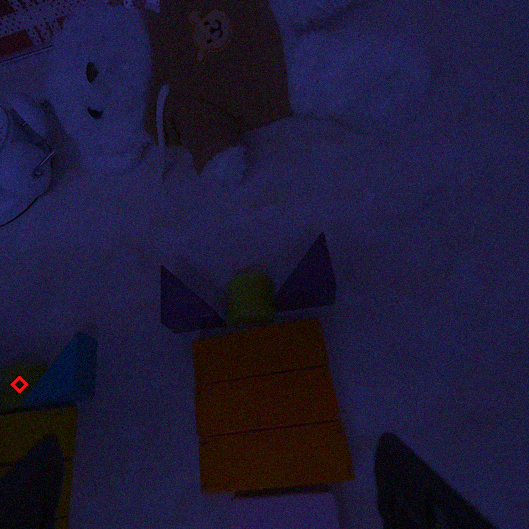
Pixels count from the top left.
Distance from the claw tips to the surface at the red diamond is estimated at 9 inches.
